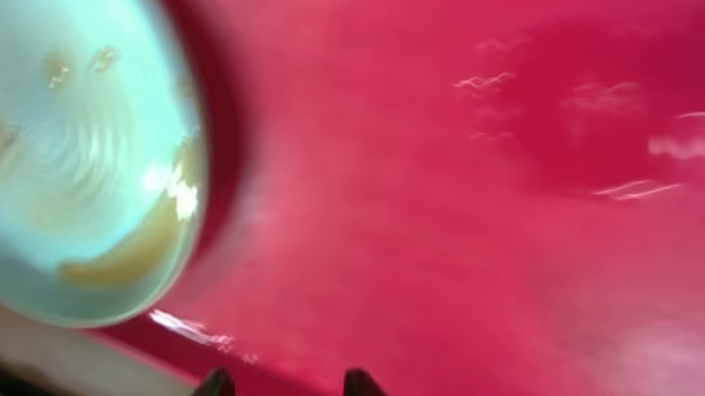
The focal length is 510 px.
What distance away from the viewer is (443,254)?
0.188 metres

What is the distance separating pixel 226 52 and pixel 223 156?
4.0 cm

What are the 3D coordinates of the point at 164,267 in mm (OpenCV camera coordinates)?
(-77, 29, 203)

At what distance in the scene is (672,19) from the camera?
0.145 metres

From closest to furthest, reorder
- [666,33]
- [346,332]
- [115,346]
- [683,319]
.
[666,33] < [683,319] < [346,332] < [115,346]

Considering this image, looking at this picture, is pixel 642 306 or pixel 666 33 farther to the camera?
pixel 642 306

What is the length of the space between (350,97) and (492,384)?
123mm

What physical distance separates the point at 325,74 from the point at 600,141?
0.086 meters

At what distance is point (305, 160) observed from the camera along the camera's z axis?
0.187m

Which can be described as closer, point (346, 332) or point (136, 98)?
point (136, 98)

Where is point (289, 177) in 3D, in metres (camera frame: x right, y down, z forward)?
(-0.024, -0.008, 0.191)

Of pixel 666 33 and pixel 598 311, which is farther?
pixel 598 311

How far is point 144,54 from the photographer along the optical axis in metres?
0.181

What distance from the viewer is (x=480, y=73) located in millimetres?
161

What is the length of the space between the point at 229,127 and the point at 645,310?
15.5 centimetres

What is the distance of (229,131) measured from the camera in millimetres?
190

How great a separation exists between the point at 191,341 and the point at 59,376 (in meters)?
0.114

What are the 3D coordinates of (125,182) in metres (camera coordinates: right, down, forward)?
(-0.098, -0.007, 0.210)

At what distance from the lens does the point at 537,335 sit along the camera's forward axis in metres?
0.191

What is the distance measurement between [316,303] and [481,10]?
12.5 cm

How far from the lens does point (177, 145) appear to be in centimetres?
19.1

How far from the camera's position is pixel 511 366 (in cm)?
19.9

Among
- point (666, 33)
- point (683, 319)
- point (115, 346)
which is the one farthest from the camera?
point (115, 346)
